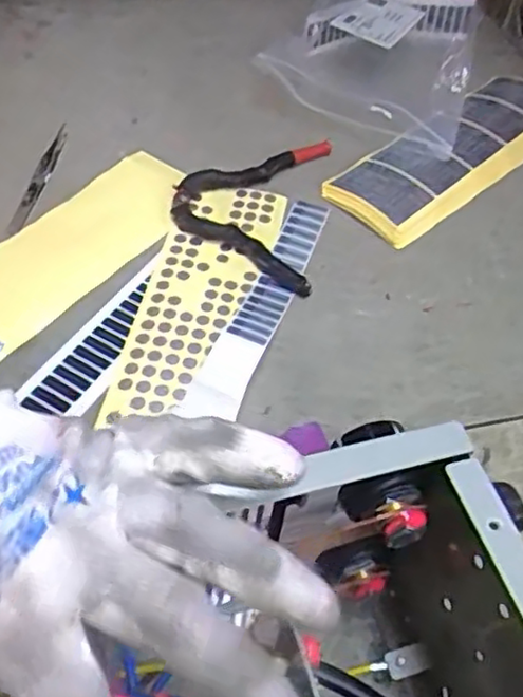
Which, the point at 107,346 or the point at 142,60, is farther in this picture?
the point at 142,60

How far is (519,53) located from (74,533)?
86.0 cm

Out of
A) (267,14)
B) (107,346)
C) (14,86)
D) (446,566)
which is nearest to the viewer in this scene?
(446,566)

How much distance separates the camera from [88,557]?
8.23 inches

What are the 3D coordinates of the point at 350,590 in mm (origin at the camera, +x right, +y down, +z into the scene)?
(44, 119, 368)

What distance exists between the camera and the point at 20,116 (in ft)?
2.210

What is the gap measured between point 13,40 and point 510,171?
50.9 centimetres

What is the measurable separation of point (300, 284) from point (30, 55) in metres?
0.390

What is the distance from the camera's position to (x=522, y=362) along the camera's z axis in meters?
0.524

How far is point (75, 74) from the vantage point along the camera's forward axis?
0.696 meters

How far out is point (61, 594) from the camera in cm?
20.5

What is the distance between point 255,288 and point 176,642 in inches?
14.15

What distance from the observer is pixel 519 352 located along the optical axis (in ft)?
1.736

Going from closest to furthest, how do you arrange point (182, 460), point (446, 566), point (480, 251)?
point (182, 460)
point (446, 566)
point (480, 251)

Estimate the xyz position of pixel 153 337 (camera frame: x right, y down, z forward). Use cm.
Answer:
(-7.5, -0.8, 50.5)

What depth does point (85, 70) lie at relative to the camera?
70.5 centimetres

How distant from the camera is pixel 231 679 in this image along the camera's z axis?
20.8 centimetres

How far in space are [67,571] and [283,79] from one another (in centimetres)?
54.7

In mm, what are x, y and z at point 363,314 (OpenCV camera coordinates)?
(77, -26, 546)

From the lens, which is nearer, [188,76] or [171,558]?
[171,558]

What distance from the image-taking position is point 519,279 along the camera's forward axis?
0.593 m

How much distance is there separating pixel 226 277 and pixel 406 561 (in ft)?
0.810

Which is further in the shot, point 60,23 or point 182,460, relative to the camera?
point 60,23
